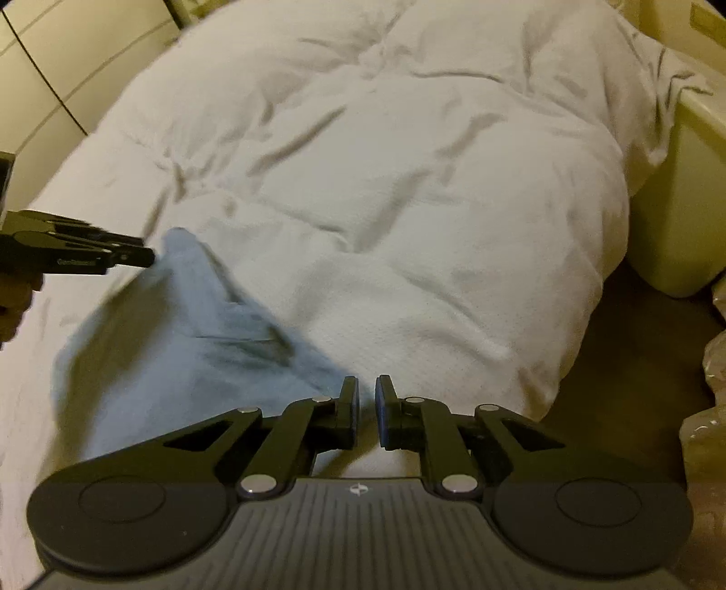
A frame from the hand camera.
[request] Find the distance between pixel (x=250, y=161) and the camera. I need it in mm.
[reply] 324 mm
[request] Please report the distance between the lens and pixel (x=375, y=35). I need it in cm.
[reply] 41.3 cm
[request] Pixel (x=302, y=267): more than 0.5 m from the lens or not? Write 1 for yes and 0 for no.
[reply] 0
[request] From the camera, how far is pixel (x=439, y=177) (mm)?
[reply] 226 mm
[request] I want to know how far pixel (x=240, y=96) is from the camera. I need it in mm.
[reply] 361 mm
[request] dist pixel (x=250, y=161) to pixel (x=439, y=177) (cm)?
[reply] 21.1 cm
